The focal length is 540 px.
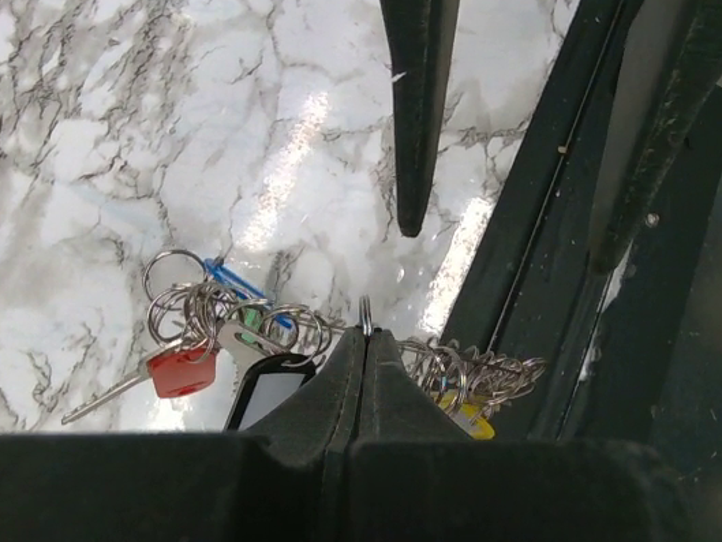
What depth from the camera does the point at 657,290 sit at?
1.239ft

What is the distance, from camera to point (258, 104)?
1.182ft

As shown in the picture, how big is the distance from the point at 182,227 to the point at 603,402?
302 mm

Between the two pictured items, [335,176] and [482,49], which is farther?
[482,49]

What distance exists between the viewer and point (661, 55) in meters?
0.092

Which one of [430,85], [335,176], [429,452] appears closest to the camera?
[429,452]

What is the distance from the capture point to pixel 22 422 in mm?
307

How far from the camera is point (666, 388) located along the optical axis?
1.199ft

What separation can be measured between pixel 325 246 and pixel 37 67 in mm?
211

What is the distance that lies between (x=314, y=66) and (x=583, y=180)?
0.212 m

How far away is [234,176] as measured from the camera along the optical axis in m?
0.349

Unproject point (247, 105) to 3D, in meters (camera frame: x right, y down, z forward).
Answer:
(-0.075, -0.110, 0.359)

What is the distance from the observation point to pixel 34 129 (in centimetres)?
33.7

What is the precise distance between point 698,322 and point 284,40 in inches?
14.19

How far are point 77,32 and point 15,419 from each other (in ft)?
0.790

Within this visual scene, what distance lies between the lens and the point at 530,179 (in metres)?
0.384

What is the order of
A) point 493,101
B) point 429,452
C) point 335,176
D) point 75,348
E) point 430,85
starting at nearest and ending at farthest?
point 429,452
point 430,85
point 75,348
point 335,176
point 493,101

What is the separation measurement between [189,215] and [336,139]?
4.26 inches

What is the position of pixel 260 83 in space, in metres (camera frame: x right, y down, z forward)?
(-0.068, -0.126, 0.363)

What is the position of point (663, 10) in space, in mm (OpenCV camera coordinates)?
(56, -48, 95)

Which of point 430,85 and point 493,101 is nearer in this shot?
point 430,85

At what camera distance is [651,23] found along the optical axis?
0.338 feet

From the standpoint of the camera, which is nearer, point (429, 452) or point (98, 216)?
point (429, 452)
